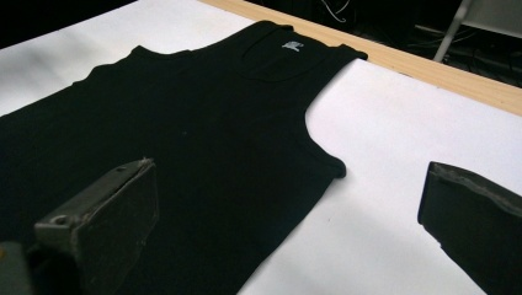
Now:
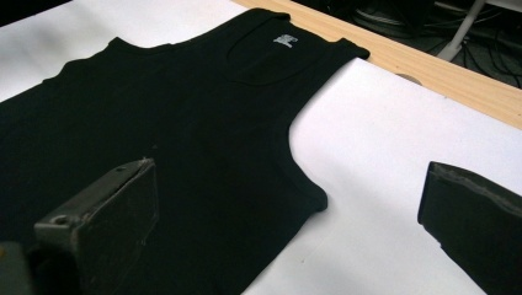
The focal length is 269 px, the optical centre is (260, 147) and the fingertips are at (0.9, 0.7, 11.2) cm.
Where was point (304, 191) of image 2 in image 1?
[324, 162]
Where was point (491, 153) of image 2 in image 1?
[484, 130]
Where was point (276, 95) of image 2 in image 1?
[290, 89]
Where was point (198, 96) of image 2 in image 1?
[220, 91]
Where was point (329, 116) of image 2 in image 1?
[339, 104]
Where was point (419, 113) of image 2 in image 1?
[416, 100]
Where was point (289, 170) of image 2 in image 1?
[309, 146]
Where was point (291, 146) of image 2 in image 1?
[308, 129]
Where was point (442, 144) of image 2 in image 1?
[439, 124]
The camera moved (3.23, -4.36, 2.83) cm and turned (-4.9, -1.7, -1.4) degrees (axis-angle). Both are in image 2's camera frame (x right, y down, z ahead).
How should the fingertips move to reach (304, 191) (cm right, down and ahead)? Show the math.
Match in image 1: (324, 162)
Lens distortion: small
Without the rotation = (324, 162) rotated by (4.9, 1.7, 1.4) degrees = (332, 141)
Shift in y = 141 - 191 = -50 px
Pixels from centre = 141 - 147 = -6 px
Depth = (focal length × move down - pixels from centre × move ahead) / shift = (269 × (-4.36) - (-6) × 2.83) / (-50) = (-1172.84 - (-16.98)) / (-50) = -1155.86 / (-50) = 23.1 cm
Right of the camera = (x - centre x) × depth / focal length = (304 - 260) × 23.1 / 269 = 3.8 cm
Down from the camera = (y - centre y) × depth / focal length = (191 - 147) × 23.1 / 269 = 3.8 cm
Offset = (right, down, depth) - fingertips = (3.8, 3.8, 23.1) - (0.9, 0.7, 11.2) = (2.9, 3.1, 11.9) cm
Is that point where the fingertips would close? no
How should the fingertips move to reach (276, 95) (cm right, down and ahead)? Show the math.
Match in image 1: (290, 89)
Lens distortion: small
Without the rotation = (290, 89) rotated by (4.9, 1.7, 1.4) degrees = (301, 65)
Shift in y = 65 - 95 = -30 px
Pixels from centre = 65 - 147 = -82 px
Depth = (focal length × move down - pixels from centre × move ahead) / shift = (269 × (-4.36) - (-82) × 2.83) / (-30) = (-1172.84 - (-232.06)) / (-30) = -940.78 / (-30) = 31.4 cm
Right of the camera = (x - centre x) × depth / focal length = (276 - 260) × 31.4 / 269 = 1.9 cm
Down from the camera = (y - centre y) × depth / focal length = (95 - 147) × 31.4 / 269 = -6.1 cm
Offset = (right, down, depth) - fingertips = (1.9, -6.1, 31.4) - (0.9, 0.7, 11.2) = (1.0, -6.8, 20.2) cm
Is that point where the fingertips would close? no
